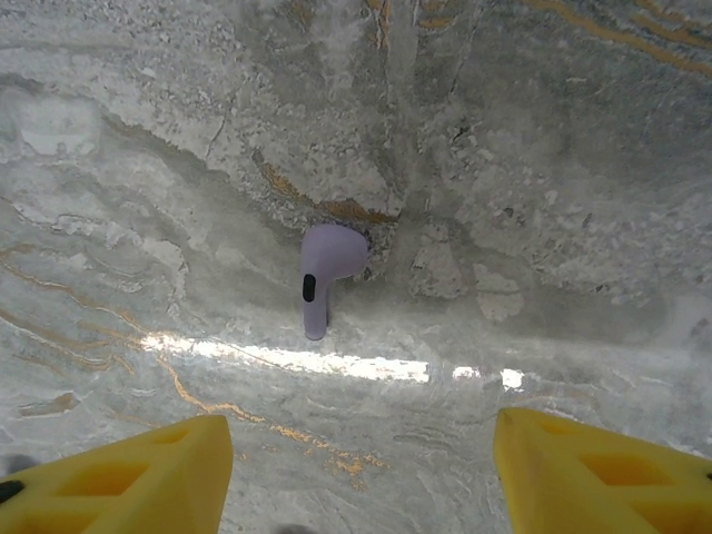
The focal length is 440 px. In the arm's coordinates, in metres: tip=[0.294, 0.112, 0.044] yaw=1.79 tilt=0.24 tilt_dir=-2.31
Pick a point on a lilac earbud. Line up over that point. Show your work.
Lilac earbud: at (335, 250)
Where the gripper would land: (377, 365)
Offset right in the picture ≈ -0.011 m
Offset up in the picture ≈ 0.035 m
Picture right, in the arm's axes = (cos(yaw), sin(yaw)) = (cos(1.79), sin(1.79)) = (-0.217, 0.976)
Picture up, in the arm's axes = (-sin(yaw), cos(yaw)) = (-0.976, -0.217)
Move = offset right × picture right + offset up × picture up = -0.011 × (-0.217, 0.976) + 0.035 × (-0.976, -0.217) = (-0.032, -0.018) m
Target = tip + move = (0.294, 0.112) + (-0.032, -0.018) = (0.262, 0.094) m
Length of the move = √((-0.032)² + (-0.018)²) = 0.037 m
Lined up before the move (within 0.02 m)? 0.037 ≥ 0.02, so no
